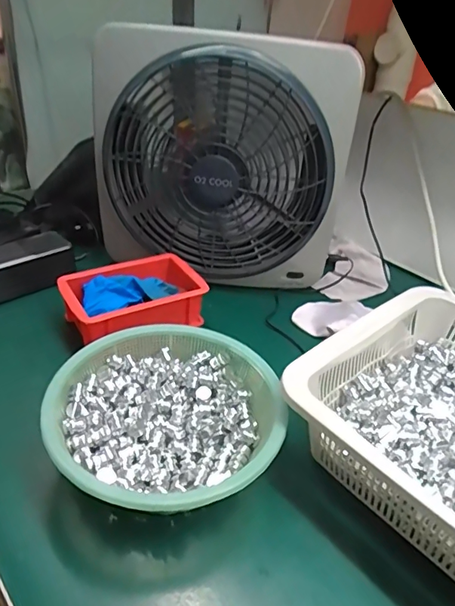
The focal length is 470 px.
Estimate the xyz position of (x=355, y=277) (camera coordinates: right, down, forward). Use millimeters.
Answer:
(185, -37, 676)

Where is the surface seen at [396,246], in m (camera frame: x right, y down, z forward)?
(0.260, -0.088, 0.719)

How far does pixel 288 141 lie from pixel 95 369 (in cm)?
33.0

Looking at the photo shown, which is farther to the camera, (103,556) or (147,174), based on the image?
(147,174)

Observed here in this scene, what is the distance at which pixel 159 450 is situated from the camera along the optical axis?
0.38 metres

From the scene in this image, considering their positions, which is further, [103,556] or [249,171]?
[249,171]

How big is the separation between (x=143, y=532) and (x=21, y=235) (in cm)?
43.1

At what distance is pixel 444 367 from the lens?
0.45m

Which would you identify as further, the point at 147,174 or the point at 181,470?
the point at 147,174

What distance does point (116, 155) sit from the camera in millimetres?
573

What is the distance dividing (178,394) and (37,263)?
0.27 metres

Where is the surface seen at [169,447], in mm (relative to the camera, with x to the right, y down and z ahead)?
(-48, 120, 389)

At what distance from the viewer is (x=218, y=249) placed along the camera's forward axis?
2.006ft

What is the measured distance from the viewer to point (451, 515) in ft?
0.99

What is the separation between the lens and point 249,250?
0.62m

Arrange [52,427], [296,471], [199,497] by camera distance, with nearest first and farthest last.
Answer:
[199,497]
[52,427]
[296,471]

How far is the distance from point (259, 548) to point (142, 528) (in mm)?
92

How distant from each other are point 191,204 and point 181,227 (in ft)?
0.15

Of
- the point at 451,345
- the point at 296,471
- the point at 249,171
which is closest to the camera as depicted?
the point at 296,471

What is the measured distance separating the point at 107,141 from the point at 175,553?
452 millimetres

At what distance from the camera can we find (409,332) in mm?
484

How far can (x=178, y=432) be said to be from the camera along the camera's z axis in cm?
39.9

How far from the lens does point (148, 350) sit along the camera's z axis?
45.0 centimetres
